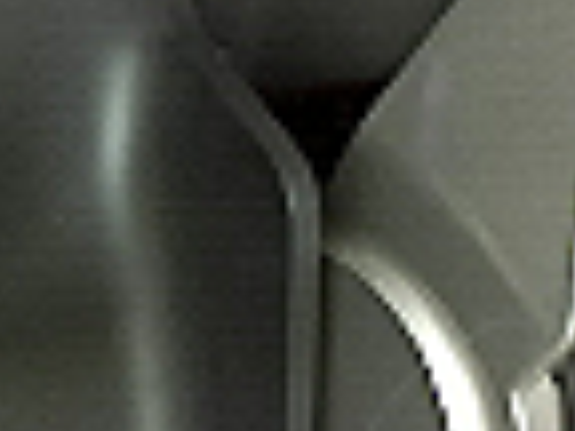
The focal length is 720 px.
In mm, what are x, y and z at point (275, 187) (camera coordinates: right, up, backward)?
(-4, 7, -191)

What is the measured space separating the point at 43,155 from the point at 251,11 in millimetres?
110

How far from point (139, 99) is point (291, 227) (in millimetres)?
56

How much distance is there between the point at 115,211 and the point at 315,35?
12.6 cm

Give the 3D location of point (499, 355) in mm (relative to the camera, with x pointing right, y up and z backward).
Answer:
(51, -34, -181)

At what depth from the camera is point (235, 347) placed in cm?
20.9

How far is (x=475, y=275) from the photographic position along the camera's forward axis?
182 mm

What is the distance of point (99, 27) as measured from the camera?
7.54 inches

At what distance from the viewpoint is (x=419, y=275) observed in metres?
0.191

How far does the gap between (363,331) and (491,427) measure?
0.040m

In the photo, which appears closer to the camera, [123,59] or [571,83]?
[571,83]

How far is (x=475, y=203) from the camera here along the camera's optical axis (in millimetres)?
180

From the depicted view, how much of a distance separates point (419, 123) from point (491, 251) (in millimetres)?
36

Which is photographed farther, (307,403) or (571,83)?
(307,403)

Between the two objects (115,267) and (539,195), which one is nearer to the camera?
(539,195)

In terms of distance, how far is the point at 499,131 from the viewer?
175 mm

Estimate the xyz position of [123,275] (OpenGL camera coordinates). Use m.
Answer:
(-0.048, -0.018, -0.205)

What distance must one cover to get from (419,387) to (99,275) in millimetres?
92

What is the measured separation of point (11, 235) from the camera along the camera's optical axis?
0.597 ft

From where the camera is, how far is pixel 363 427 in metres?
0.210

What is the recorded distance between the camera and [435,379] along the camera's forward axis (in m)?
0.187
